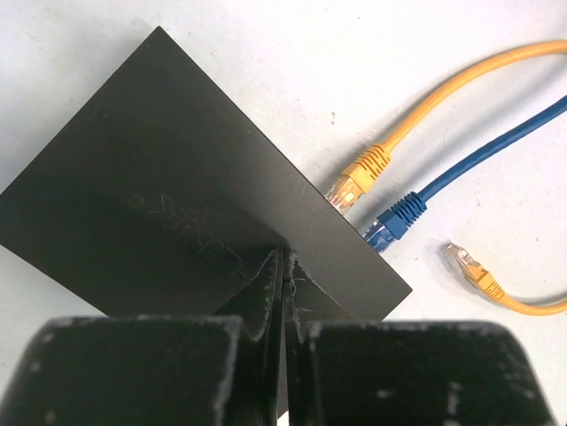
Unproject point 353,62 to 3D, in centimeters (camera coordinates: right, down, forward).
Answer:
(3.4, -7.2, 16.7)

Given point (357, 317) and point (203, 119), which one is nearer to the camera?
point (203, 119)

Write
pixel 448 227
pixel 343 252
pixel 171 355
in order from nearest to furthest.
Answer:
pixel 171 355 → pixel 343 252 → pixel 448 227

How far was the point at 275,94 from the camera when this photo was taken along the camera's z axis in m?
0.164

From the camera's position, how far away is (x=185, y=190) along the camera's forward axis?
0.142 metres

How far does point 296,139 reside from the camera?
0.171 m

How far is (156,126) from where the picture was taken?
13.3 centimetres

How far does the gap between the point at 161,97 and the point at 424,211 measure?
14.6 cm

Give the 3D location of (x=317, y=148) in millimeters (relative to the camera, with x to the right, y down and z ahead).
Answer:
(17, -32, 175)

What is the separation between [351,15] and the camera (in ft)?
0.528

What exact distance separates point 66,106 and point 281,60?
0.313ft

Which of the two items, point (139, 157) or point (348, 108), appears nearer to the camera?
point (139, 157)

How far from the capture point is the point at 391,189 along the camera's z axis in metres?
0.187

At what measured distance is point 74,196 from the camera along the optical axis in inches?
5.26

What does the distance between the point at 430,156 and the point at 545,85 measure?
7.5 cm

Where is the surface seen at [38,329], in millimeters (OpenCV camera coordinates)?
(-120, 57, 170)

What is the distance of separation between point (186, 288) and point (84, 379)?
5.00 inches

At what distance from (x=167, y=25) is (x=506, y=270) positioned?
0.768 ft

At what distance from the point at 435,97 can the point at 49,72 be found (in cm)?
17.5

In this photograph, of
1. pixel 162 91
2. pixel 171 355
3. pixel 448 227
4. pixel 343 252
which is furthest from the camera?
pixel 448 227

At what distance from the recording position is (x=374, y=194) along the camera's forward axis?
0.186m

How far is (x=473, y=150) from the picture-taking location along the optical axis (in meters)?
0.191

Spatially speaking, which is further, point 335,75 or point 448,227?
point 448,227
